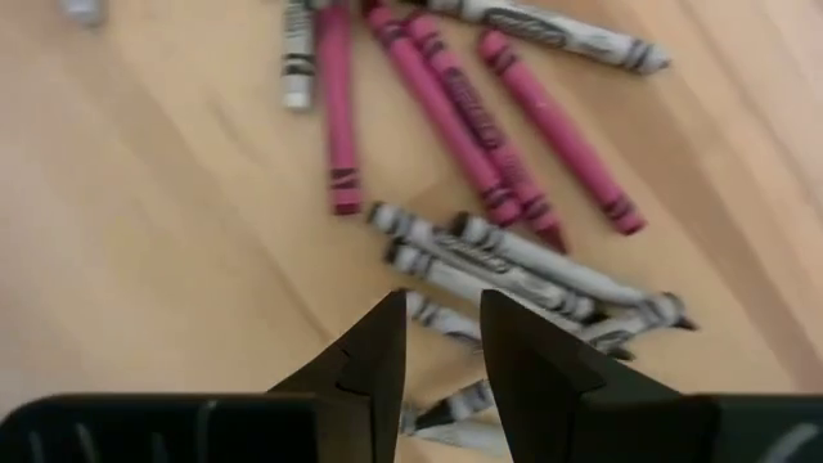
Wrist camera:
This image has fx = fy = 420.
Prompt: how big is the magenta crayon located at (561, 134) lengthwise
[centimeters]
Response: 8.2

